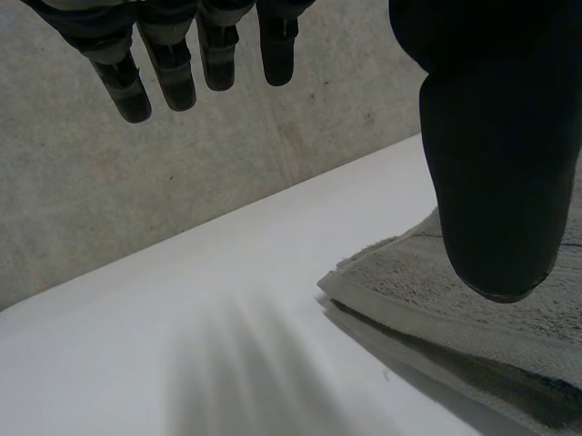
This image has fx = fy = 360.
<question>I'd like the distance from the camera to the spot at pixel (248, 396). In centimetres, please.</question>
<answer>23.5 cm</answer>
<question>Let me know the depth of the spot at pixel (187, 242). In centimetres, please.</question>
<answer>59.5 cm</answer>
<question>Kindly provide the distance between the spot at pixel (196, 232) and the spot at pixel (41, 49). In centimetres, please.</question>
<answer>36.6 cm</answer>
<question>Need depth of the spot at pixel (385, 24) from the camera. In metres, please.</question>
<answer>0.718 m</answer>
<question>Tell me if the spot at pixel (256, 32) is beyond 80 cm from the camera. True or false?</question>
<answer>false</answer>
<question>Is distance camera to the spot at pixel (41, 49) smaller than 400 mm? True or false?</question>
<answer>false</answer>
